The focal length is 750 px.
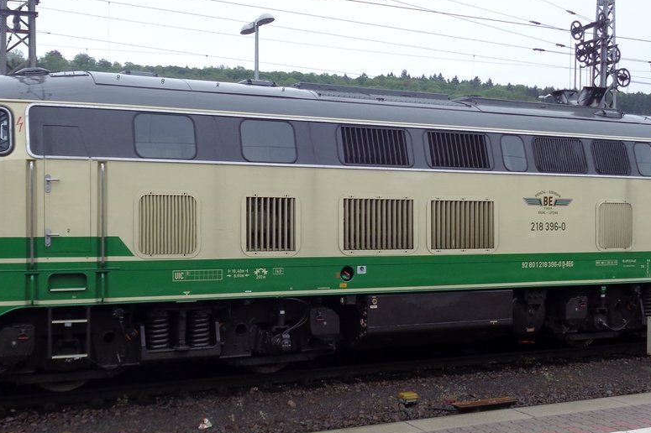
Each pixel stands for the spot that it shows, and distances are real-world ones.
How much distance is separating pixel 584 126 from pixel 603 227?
161 centimetres

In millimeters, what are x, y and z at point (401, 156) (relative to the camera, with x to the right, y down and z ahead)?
(1026, -801, 10187)

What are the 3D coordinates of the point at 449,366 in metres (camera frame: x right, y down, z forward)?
(1.82, 2.20, 10.94)

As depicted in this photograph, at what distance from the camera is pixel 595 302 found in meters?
12.2

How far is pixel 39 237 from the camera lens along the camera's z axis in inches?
318

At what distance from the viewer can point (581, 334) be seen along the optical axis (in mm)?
12254

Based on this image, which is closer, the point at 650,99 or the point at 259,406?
the point at 259,406

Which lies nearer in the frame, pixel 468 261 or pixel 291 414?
pixel 291 414

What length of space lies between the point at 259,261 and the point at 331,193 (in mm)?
1301

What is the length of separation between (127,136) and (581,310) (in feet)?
24.5

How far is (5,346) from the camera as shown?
8020 millimetres

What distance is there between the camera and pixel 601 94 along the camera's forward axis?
14390 millimetres

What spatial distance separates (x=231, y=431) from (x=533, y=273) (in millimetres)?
5603

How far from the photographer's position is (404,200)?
10.1 metres

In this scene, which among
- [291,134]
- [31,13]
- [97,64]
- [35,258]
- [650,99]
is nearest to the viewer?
[35,258]

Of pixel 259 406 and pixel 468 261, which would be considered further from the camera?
pixel 468 261

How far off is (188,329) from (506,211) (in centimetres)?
487

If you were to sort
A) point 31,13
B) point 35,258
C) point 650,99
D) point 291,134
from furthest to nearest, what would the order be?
point 650,99 → point 31,13 → point 291,134 → point 35,258

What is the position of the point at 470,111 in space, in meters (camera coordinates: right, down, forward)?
(2.09, -1.51, 10.98)

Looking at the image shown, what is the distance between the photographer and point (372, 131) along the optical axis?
32.8ft

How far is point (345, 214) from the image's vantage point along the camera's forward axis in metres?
9.73

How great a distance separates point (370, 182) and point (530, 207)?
276 centimetres

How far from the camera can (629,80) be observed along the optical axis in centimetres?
1988
